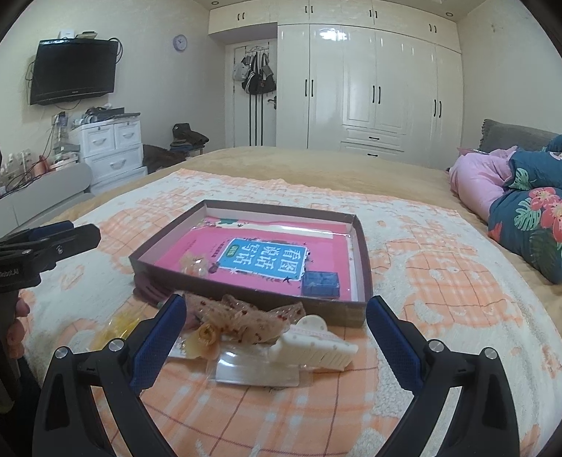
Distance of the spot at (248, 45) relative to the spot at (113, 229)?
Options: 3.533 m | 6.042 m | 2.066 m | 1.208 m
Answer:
3.533 m
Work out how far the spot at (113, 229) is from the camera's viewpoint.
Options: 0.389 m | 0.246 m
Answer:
0.389 m
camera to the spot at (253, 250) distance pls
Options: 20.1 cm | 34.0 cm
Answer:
34.0 cm
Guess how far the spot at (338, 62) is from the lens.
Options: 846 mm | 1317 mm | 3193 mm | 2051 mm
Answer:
2051 mm
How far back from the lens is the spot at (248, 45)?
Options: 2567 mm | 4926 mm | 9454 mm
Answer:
2567 mm
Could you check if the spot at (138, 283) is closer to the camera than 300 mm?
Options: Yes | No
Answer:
Yes
